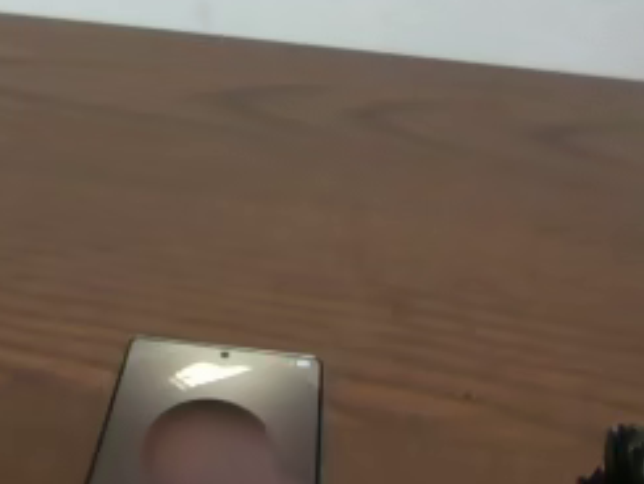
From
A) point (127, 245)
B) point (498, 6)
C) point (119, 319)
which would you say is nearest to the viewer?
point (119, 319)

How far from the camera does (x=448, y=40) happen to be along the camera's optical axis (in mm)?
608

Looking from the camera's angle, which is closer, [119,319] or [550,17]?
[119,319]

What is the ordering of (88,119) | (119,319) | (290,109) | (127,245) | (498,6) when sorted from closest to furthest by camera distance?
(119,319)
(127,245)
(88,119)
(290,109)
(498,6)

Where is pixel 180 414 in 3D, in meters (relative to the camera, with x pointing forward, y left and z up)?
(0.317, 0.053, -0.063)

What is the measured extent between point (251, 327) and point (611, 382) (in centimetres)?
15.0

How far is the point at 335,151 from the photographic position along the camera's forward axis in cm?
49.2

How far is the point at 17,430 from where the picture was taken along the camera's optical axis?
11.91 inches

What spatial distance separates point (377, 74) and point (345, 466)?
0.332 metres

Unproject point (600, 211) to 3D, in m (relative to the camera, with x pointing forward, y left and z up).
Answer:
(0.482, -0.149, 0.018)

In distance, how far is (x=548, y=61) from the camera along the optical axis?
2.035 ft

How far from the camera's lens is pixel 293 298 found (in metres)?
0.384

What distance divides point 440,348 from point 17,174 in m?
0.229

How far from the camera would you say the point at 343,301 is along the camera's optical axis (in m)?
0.387

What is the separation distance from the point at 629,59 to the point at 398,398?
15.15 inches

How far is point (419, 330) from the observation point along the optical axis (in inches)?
14.98

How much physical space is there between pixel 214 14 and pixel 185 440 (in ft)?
1.188

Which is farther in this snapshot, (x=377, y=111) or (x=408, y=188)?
(x=377, y=111)

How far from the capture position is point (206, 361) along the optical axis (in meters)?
0.334

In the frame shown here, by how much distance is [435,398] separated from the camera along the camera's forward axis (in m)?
0.348

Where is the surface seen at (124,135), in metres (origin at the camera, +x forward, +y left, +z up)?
(0.477, 0.113, 0.061)

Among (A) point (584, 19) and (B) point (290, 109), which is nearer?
(B) point (290, 109)

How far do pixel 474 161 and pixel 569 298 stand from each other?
0.120m
